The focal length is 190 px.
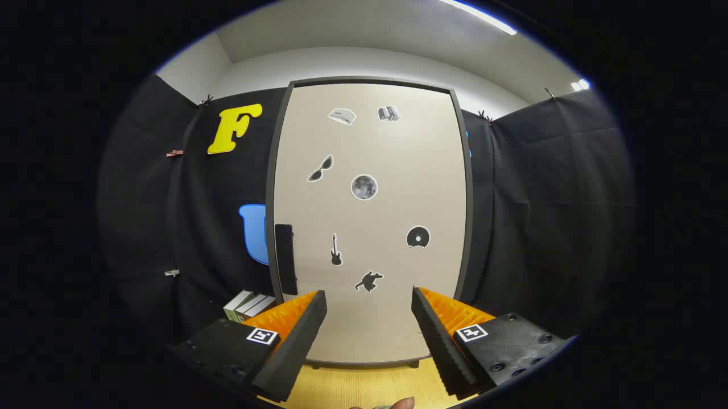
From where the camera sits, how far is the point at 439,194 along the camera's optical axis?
1.010 feet

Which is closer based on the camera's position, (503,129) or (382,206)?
(382,206)

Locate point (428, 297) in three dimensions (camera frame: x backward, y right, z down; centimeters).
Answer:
(-13.1, 4.9, 8.1)

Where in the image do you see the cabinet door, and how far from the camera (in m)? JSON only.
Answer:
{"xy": [393, 216], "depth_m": 0.307}

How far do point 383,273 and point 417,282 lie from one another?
0.224ft

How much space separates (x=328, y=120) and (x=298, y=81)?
16.0 cm

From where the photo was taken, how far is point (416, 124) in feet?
0.991

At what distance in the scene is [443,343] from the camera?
0.072m

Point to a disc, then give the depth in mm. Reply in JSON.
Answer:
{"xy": [418, 236], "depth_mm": 310}

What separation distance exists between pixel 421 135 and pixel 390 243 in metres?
0.228

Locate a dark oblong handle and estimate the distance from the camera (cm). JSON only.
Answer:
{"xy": [285, 258], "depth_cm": 30.3}

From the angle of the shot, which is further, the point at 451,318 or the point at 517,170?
the point at 517,170

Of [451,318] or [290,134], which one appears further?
[290,134]

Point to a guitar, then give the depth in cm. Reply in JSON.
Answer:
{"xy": [334, 253], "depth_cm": 30.7}

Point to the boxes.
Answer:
(248,305)

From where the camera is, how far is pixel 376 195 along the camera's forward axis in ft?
1.002

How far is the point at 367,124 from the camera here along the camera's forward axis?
11.83 inches

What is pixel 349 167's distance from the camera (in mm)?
302

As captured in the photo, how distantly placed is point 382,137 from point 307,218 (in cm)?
20.7

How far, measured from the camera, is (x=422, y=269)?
1.027 ft

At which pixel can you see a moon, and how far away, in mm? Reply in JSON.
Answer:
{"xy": [364, 187], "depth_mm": 304}

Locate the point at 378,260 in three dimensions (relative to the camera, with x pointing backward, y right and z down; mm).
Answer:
(-310, 18, 96)

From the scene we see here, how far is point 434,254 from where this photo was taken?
312 mm
